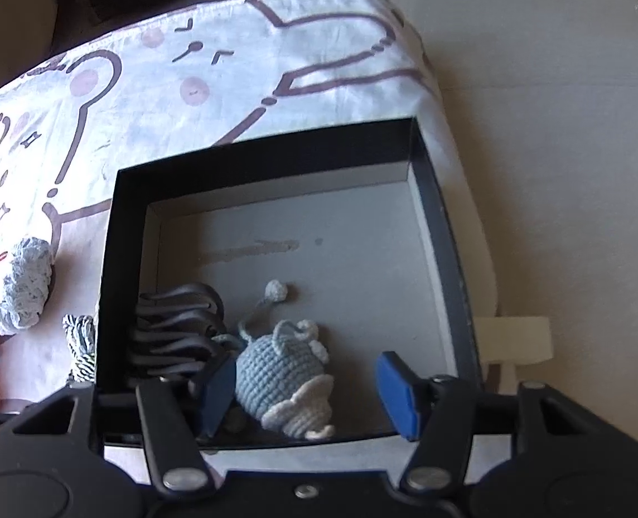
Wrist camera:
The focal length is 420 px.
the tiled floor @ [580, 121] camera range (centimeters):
50.8
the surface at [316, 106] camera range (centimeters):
33.9
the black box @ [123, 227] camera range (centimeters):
24.9
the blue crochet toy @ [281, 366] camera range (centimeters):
20.4
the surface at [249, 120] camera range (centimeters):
34.2
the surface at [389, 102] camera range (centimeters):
33.2
